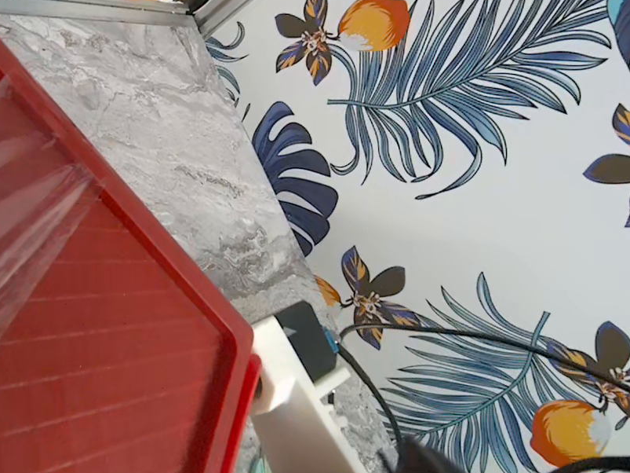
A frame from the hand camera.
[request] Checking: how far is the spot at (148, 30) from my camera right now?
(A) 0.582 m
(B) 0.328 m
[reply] A
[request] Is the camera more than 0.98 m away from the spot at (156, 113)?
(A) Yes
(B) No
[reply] B
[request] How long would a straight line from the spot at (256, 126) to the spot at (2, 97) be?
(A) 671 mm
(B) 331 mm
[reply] A
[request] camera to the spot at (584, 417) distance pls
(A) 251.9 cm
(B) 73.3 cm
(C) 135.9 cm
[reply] B
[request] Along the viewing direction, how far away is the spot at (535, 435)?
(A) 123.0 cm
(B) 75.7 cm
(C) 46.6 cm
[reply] B
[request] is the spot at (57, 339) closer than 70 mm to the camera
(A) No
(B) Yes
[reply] A
